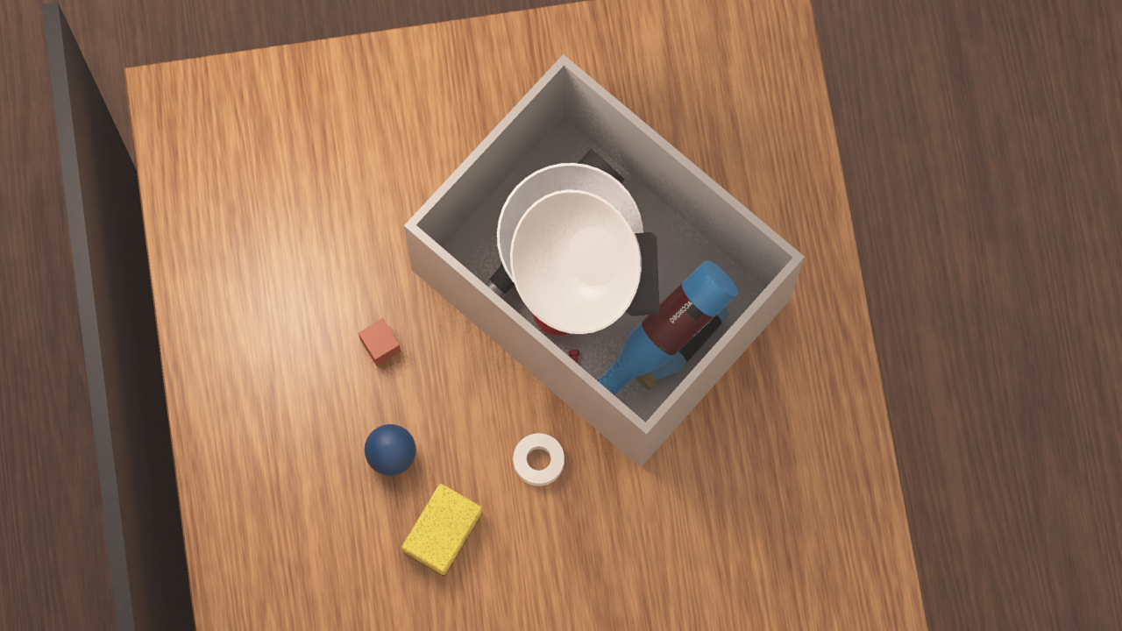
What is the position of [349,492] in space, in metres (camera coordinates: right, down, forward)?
(-0.274, 0.228, 3.842)

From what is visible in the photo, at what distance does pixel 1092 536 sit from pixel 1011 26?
0.843 metres

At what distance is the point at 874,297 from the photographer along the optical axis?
471.6 cm

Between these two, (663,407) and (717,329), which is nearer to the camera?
(663,407)

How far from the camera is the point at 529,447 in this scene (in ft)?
12.591

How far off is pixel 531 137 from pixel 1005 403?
3.747 feet

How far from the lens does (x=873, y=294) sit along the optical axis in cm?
471.8

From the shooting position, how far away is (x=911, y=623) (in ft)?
12.485

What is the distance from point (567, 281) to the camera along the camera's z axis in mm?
3750

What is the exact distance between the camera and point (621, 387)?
150.42 inches

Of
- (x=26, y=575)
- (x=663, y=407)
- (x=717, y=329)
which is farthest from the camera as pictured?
(x=26, y=575)

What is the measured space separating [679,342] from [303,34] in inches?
50.56

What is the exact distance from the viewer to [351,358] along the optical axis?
3.884m

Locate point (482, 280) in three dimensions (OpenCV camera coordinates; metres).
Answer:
(-0.103, -0.047, 3.907)

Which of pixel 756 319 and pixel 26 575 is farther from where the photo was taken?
pixel 26 575

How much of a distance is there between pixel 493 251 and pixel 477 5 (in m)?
1.006

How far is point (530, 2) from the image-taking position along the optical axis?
483.0 cm
